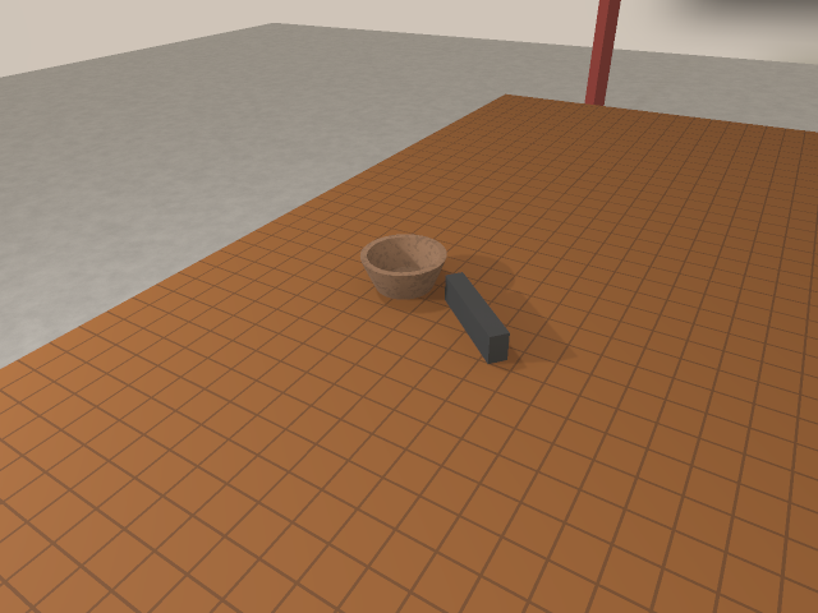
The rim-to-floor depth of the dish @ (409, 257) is 20 mm.
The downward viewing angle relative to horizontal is 34°.
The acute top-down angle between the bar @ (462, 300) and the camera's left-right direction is 73°.
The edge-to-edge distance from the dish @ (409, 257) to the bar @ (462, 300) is 7 mm.
